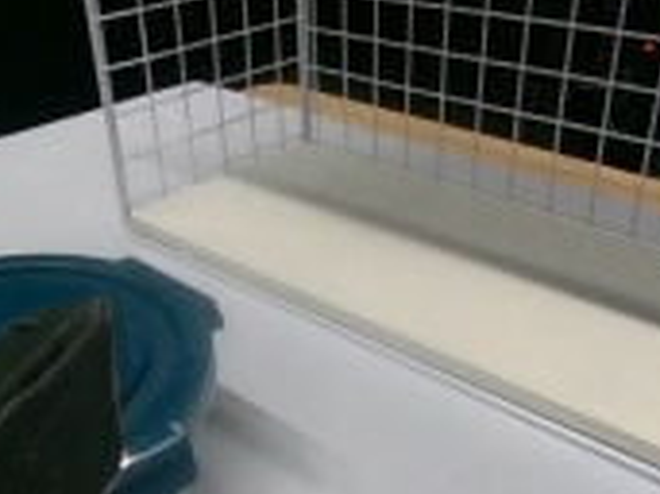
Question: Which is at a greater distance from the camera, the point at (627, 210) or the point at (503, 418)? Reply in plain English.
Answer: The point at (627, 210), I'd say.

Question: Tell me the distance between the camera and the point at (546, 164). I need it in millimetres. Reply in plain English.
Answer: The point at (546, 164) sits about 549 mm away.

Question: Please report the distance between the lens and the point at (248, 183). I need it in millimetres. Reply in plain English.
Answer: The camera is 523 mm from the point at (248, 183).

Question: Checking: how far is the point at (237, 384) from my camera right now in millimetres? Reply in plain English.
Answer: The point at (237, 384) sits about 363 mm away.

